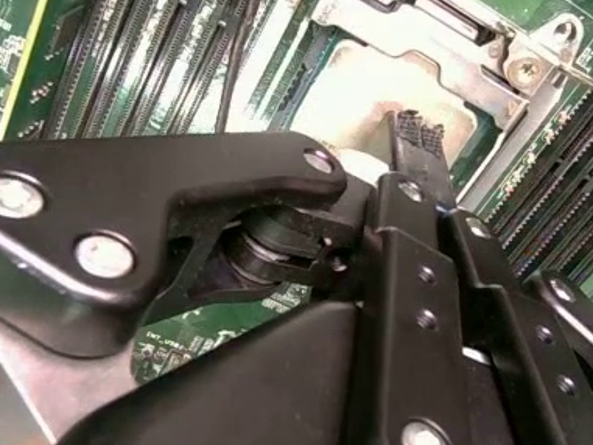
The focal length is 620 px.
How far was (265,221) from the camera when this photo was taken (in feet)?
0.368

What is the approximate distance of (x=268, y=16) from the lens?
153 millimetres

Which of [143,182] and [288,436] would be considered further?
[143,182]

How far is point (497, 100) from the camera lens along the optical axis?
152 millimetres

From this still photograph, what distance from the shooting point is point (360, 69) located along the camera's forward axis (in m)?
0.152

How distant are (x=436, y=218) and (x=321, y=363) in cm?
5.6

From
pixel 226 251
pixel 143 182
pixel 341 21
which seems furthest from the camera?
pixel 341 21

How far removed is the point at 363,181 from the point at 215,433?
8.2 centimetres

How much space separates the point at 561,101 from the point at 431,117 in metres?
0.036

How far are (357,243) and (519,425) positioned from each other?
4.9cm

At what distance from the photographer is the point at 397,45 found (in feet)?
0.486

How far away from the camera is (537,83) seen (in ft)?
0.500

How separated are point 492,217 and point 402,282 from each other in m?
0.094

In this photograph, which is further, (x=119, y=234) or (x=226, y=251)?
(x=226, y=251)

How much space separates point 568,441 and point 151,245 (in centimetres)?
5.8

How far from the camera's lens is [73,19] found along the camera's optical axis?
14.6 centimetres

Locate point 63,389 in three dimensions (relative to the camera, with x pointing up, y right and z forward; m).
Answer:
(-0.018, -0.025, 0.070)

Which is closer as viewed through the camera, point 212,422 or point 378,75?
point 212,422

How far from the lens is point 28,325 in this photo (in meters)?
0.071

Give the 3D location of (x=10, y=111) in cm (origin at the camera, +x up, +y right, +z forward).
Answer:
(2.3, -6.0, 13.6)

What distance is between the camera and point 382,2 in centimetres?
14.9

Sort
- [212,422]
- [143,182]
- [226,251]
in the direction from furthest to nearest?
[226,251], [143,182], [212,422]

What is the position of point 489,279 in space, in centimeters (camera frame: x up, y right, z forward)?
(-1.1, 3.6, 11.1)
